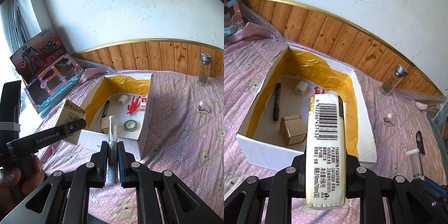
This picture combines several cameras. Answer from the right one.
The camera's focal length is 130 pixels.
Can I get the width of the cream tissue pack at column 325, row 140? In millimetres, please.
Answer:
About 24mm
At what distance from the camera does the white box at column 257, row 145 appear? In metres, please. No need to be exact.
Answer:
About 0.15m
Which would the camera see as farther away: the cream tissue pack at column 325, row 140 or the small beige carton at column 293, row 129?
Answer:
The small beige carton
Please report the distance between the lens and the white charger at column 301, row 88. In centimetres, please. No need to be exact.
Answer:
About 39cm
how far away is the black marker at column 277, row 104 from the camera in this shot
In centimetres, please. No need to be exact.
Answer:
About 32cm
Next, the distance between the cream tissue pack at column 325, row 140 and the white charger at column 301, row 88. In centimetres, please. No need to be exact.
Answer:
About 33cm
